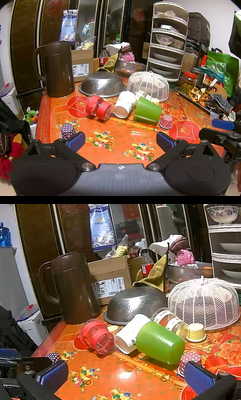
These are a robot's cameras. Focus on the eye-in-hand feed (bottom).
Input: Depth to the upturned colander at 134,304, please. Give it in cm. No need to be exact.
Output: It's roughly 58 centimeters from the lens.
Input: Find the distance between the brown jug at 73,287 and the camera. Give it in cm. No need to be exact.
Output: Estimated at 65 centimeters.
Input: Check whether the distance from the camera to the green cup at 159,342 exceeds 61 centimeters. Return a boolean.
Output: false
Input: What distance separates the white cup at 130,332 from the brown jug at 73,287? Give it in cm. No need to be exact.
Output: Roughly 34 centimeters in a straight line.
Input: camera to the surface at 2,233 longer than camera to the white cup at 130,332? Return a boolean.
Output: true
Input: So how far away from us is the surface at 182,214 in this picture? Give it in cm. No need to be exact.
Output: Close to 115 centimeters.
